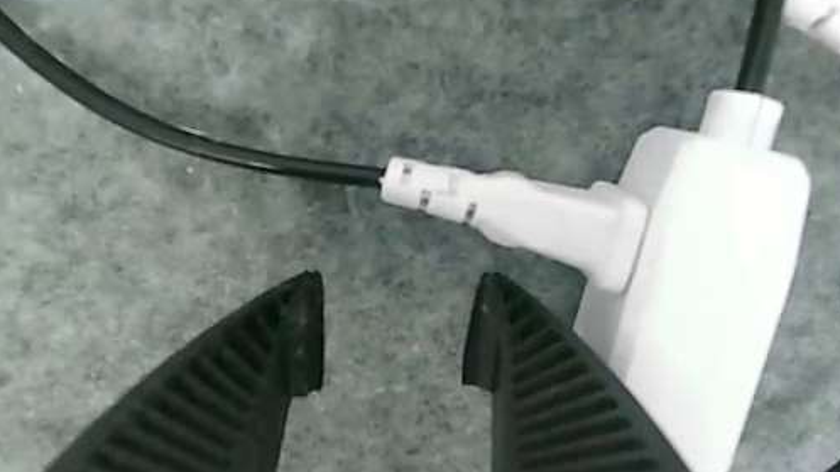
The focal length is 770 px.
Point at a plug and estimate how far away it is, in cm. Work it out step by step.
Pixel: (545, 215)
Edges: (411, 159), (637, 248)
Apparent size = √((637 - 411)² + (248 - 159)²) = 243 px
Real size ≈ 3.7 cm
Depth = focal length · real size / apparent size = 770 · 3.7 / 243 = 11.7 cm
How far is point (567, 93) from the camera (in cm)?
13.0
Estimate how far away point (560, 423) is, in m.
0.093
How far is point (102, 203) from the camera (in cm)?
13.3
